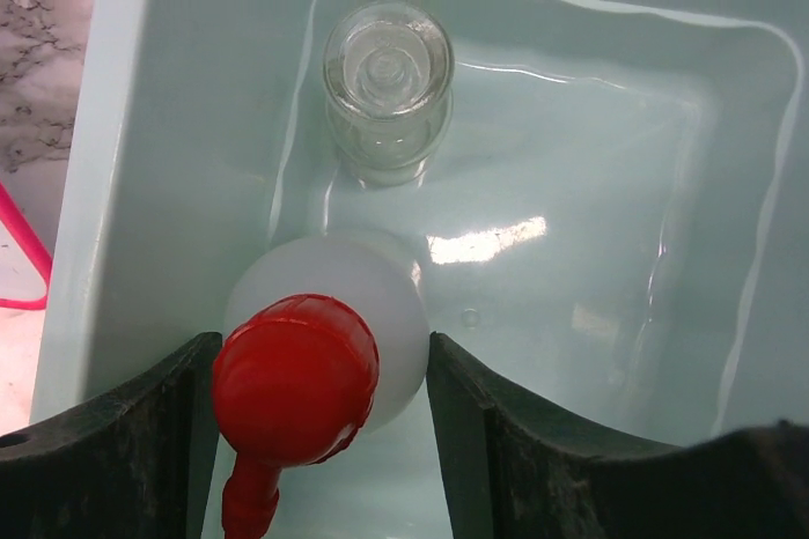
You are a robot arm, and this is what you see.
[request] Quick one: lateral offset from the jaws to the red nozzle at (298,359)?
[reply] left: 0.3 centimeters
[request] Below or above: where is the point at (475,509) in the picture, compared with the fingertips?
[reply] below
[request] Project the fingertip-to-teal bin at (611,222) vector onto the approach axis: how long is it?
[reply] 8.0 centimeters
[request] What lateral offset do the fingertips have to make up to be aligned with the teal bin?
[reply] right: 12.4 centimeters
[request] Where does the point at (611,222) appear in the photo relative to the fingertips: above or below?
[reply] above
